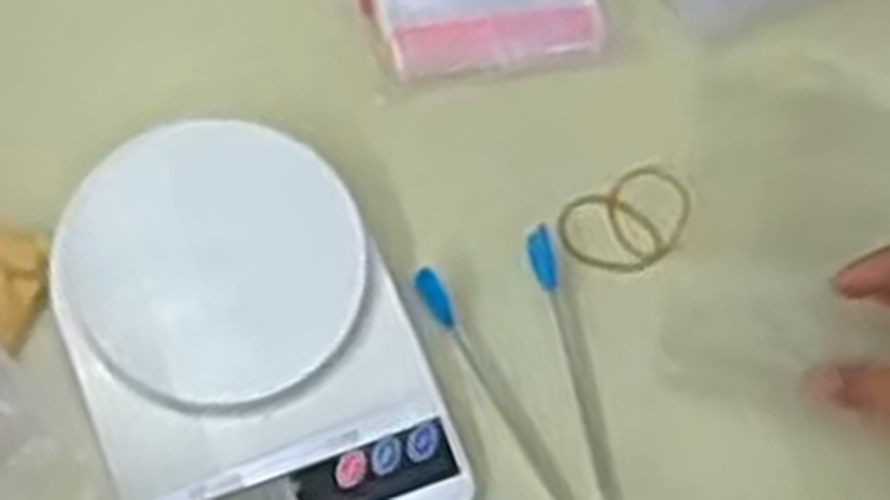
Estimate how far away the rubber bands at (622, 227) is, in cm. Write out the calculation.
Edge pixels: (556, 219), (689, 219)
True span ≈ 5.5 cm
Span in the image = 689 - 556 = 133 px
Focal length ≈ 1700 px
Distance = focal length · true span / span in the image = 1700 · 5.5 / 133 = 70.3 cm
